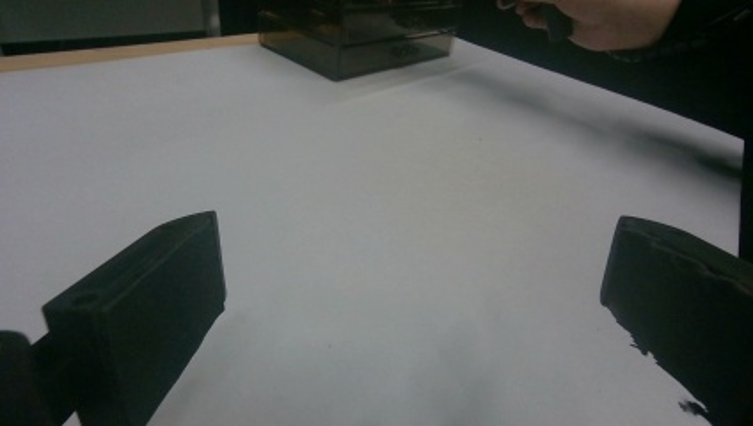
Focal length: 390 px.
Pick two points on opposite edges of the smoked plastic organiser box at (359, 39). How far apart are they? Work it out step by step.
True span: about 25.3 cm
Edge pixels: (260, 39), (451, 39)
Apparent span = 451 - 260 = 191 px
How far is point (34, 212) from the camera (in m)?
0.199
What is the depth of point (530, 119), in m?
0.406
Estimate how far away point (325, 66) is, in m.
0.405
